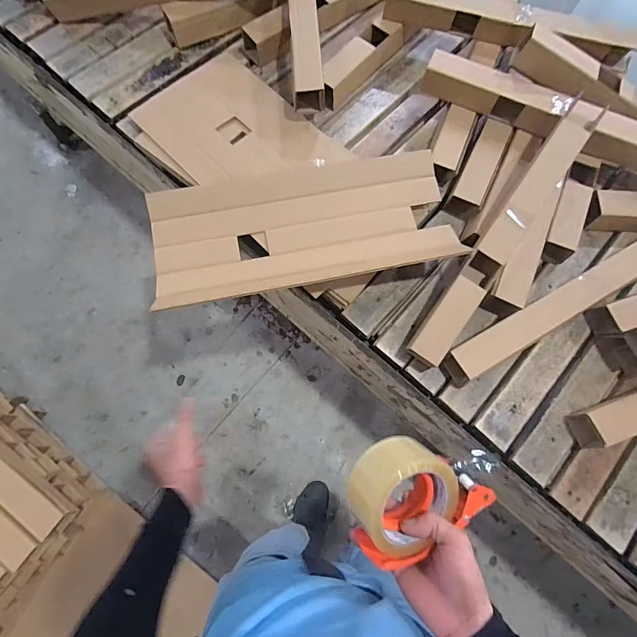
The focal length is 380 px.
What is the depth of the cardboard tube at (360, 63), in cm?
104.1
